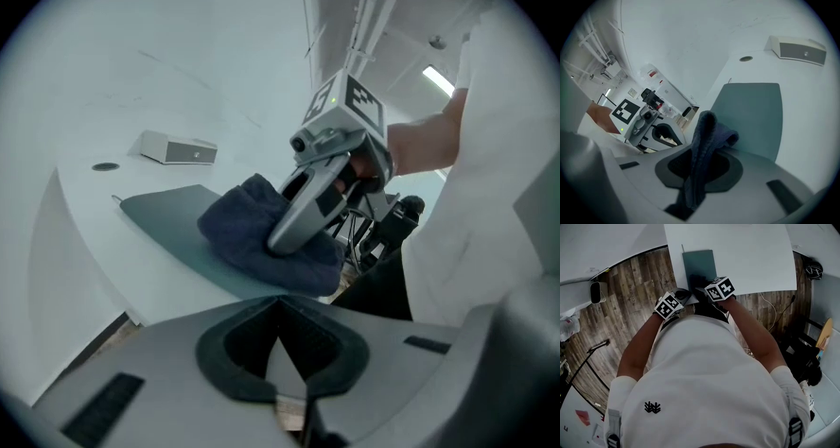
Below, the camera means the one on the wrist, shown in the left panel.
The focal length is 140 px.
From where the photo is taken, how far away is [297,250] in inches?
5.24

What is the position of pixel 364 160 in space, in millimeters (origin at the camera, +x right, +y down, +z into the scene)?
(78, -59, 116)

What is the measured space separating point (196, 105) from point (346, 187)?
62.6cm

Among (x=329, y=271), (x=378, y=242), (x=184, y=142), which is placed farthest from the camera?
(x=378, y=242)

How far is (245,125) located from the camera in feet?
2.492

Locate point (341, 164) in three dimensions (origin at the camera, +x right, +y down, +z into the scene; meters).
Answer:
(0.050, -0.049, 0.107)

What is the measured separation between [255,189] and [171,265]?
0.100 meters

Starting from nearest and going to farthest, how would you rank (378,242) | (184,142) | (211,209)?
(211,209) → (184,142) → (378,242)

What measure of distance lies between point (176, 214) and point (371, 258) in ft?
5.875

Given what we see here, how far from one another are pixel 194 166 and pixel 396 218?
5.451ft

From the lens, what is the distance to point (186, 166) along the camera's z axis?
0.359 metres

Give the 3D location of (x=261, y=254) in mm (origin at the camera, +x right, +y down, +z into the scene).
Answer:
(-16, 26, 119)

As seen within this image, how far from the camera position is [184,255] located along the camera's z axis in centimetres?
10.9

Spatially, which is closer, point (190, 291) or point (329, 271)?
point (190, 291)

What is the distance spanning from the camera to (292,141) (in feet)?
0.524

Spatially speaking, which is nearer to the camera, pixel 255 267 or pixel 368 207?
pixel 255 267

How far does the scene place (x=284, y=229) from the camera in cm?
11.3

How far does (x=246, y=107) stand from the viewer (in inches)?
26.45

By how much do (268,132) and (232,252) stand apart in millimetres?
1268

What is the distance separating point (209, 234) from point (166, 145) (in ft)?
1.224

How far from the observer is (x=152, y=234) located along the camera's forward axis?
0.359 ft

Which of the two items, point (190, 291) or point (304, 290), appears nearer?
point (190, 291)

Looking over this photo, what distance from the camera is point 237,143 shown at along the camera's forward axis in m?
0.788
